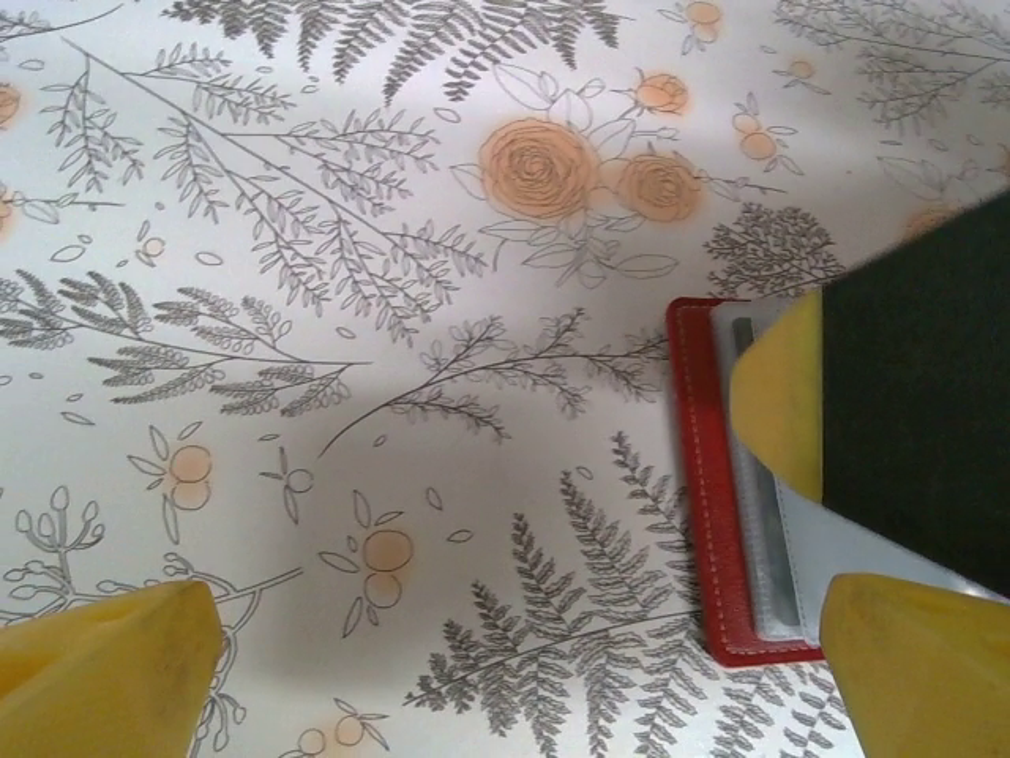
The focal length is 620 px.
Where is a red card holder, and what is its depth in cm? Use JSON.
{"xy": [734, 643], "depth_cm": 15.8}
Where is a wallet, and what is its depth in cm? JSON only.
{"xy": [774, 548], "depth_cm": 16.2}
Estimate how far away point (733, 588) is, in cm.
16.2
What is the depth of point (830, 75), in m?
0.230
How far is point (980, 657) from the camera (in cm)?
6.5
